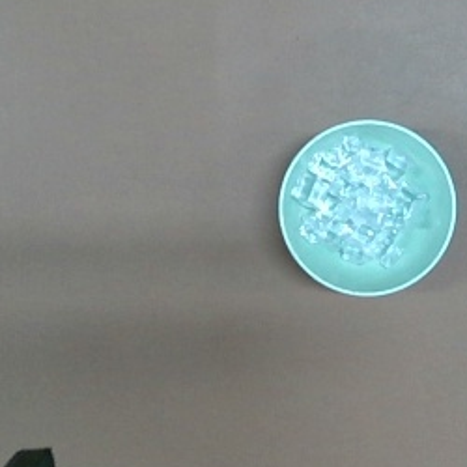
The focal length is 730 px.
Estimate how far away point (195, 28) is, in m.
0.593
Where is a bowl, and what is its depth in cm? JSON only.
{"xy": [368, 210], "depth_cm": 57.5}
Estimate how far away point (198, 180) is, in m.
0.603
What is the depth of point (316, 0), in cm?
58.8
